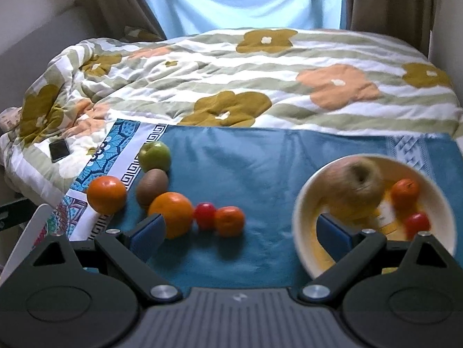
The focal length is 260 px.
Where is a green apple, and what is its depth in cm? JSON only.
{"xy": [154, 156], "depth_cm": 36.9}
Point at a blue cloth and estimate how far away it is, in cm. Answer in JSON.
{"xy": [270, 157], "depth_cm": 39.0}
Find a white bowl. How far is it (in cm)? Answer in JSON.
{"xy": [444, 206], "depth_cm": 24.1}
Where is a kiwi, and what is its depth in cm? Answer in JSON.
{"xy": [152, 186], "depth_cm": 33.2}
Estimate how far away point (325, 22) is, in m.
1.402
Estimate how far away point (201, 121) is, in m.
0.815
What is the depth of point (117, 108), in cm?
97.1
